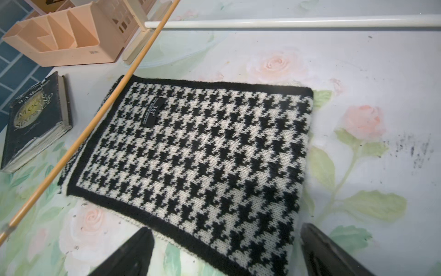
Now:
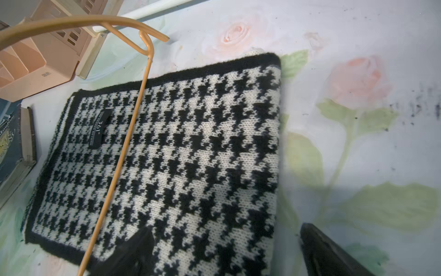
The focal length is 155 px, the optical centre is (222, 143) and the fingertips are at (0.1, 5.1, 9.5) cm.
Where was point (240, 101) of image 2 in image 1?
[283, 116]
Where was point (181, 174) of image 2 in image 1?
[230, 160]
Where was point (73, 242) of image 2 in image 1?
[124, 198]
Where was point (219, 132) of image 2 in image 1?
[263, 135]
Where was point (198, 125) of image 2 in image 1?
[247, 126]
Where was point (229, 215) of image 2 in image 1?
[268, 193]
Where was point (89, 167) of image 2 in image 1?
[141, 141]
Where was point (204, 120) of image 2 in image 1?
[252, 124]
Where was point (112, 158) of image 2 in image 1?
[165, 138]
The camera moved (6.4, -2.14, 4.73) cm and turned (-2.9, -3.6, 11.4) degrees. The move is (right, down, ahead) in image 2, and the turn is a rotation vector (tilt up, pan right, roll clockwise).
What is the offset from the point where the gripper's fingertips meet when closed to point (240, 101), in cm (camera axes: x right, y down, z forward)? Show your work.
In image 1: (283, 116)
Lens distortion: small
Without the rotation = (283, 116) rotated by (2.9, 3.6, -11.4) degrees = (288, 94)
Parallax in x = 288 - 240 = 48 px
Pixels from centre = 288 - 222 = 66 px
Depth = (focal length * move right - pixels from centre * move ahead) / parallax = (155 * 6.4 - 66 * 4.73) / 48 = (992 - 312.18) / 48 = 679.82 / 48 = 14.2 cm
Right of the camera ≈ 1.6 cm
Down from the camera ≈ -3.6 cm
Offset = (right, down, depth) - fingertips = (1.6, -3.6, 14.2) - (0.1, 5.1, 9.5) = (1.5, -8.7, 4.7) cm
Between the fingers? no
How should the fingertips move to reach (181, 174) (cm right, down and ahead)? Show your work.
In image 1: (230, 160)
Lens distortion: small
Without the rotation = (230, 160) rotated by (2.9, 3.6, -11.4) degrees = (242, 149)
Parallax in x = 242 - 181 = 61 px
Pixels from centre = 242 - 222 = 20 px
Depth = (focal length * move right - pixels from centre * move ahead) / parallax = (155 * 6.4 - 20 * 4.73) / 61 = (992 - 94.6) / 61 = 897.4 / 61 = 14.7 cm
Right of the camera = (x - centre x) * depth / focal length = (181 - 222) * 14.7 / 155 = -3.9 cm
Down from the camera = (y - centre y) * depth / focal length = (174 - 143) * 14.7 / 155 = 2.9 cm
Offset = (right, down, depth) - fingertips = (-3.9, 2.9, 14.7) - (0.1, 5.1, 9.5) = (-4.0, -2.2, 5.2) cm
Between the fingers? no
